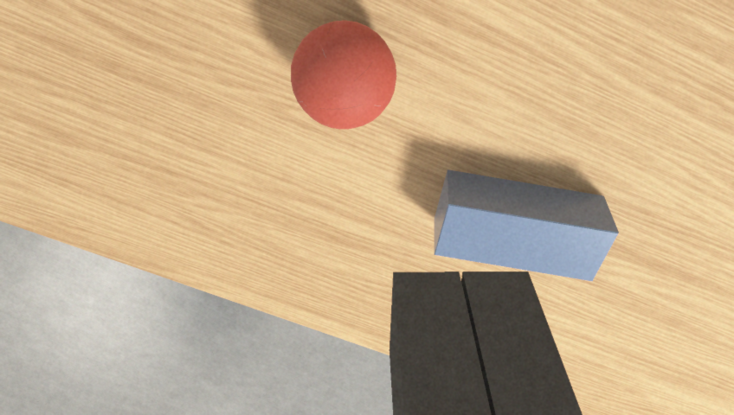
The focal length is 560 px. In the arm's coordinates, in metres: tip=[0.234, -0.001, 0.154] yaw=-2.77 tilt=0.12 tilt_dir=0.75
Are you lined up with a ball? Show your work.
Ball: at (343, 74)
Going straight down, the gripper lands at: (444, 35)
Error right in the image ≈ -0.038 m
Error up in the image ≈ -0.001 m
Image right, in the arm's axes = (cos(yaw), sin(yaw)) = (cos(-2.77), sin(-2.77)) = (-0.932, -0.363)
Image up, in the arm's axes = (-sin(yaw), cos(yaw)) = (0.363, -0.932)
Move = error right × image right + error up × image up = -0.038 × (-0.932, -0.363) + (-0.001) × (0.363, -0.932) = (0.035, 0.015) m
New position = tip + move = (0.234, -0.001) + (0.035, 0.015) = (0.269, 0.014) m
Length of the move = √(0.035² + 0.015²) = 0.038 m
Lined up (within 0.02 m)? 0.038 ≥ 0.02, so no
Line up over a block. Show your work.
Block: at (523, 226)
Going straight down, the gripper lands at: (444, 35)
Error right in the image ≈ 0.042 m
Error up in the image ≈ -0.076 m
Image right, in the arm's axes = (cos(yaw), sin(yaw)) = (cos(-2.77), sin(-2.77)) = (-0.932, -0.363)
Image up, in the arm's axes = (-sin(yaw), cos(yaw)) = (0.363, -0.932)
Move = error right × image right + error up × image up = 0.042 × (-0.932, -0.363) + (-0.076) × (0.363, -0.932) = (-0.067, 0.056) m
New position = tip + move = (0.234, -0.001) + (-0.067, 0.056) = (0.167, 0.055) m
Length of the move = √((-0.067)² + 0.056²) = 0.087 m
Already lined up (within 0.02 m)? 0.087 ≥ 0.02, so no
